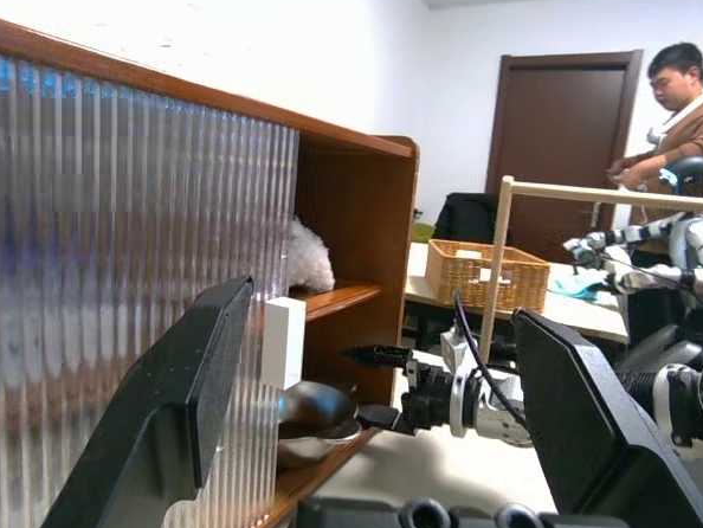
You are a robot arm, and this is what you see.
How far away does point x=392, y=361 sit from the point where this was shot (inches)?
Answer: 19.6 inches
How far away does point x=199, y=356 sit from the point where this was shot (inches)?
Answer: 2.9 inches
Which sits further from the lens, point x=229, y=276 or point x=136, y=195?
Answer: point x=229, y=276
Give an estimate of the distance between point x=136, y=195 and point x=92, y=285. Answer in inches.
Answer: 1.9 inches
17 inches — is point x=92, y=285 closer than that to the camera?
Answer: yes
So how far away from us is point x=100, y=269 in this picture (inches)?
Answer: 8.7 inches
Roughly how far is point x=100, y=269 from point x=392, y=361 in the actual scene (inches)?
Answer: 13.3 inches
Distance of point x=117, y=140 from the lens (inches)?
Answer: 8.6 inches
